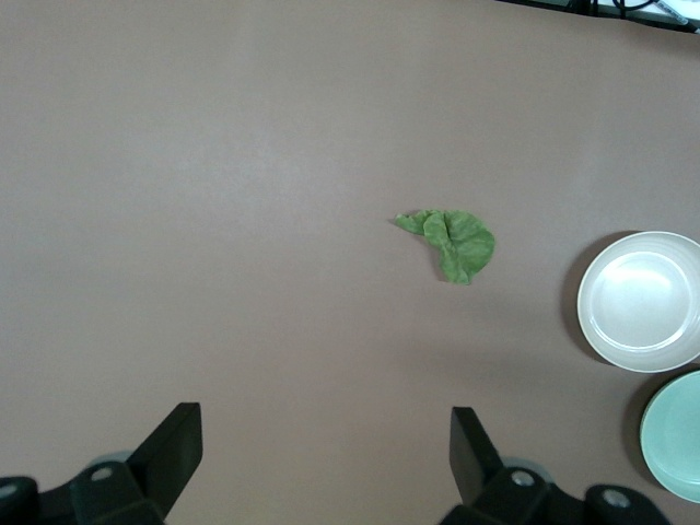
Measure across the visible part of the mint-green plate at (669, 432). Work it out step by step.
Physical size ≈ 15.4 cm
Opposite edges: (670, 383), (670, 490)
Apparent size = 490 − 383 = 107 px
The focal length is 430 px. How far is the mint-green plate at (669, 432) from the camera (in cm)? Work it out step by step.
Distance from the camera = focal length × physical size ÷ apparent size = 430 × 15.4 ÷ 107 = 61.9 cm
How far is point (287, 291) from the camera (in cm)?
63.6
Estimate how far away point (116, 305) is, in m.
0.65
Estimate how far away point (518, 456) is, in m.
0.63
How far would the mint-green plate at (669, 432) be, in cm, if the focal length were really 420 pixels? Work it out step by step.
Distance from the camera = focal length × physical size ÷ apparent size = 420 × 15.4 ÷ 107 = 60.4 cm
